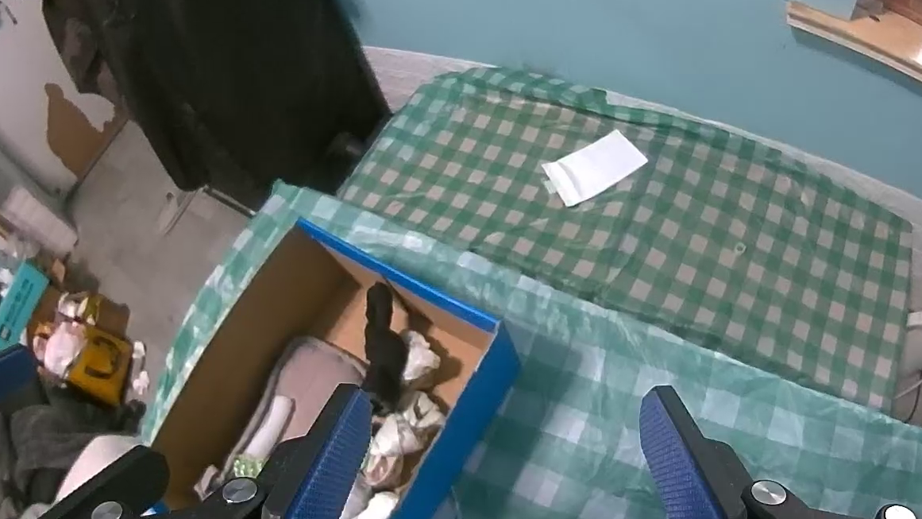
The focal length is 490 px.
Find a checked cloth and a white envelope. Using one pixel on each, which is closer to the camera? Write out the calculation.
Checked cloth: at (685, 249), depth ≈ 82.0 cm
White envelope: at (595, 168), depth ≈ 92.9 cm
Depths: 82.0 < 92.9
Closer to the camera: checked cloth
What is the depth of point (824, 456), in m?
0.34
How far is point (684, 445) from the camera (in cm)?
9.2
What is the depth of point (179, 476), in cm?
35.8
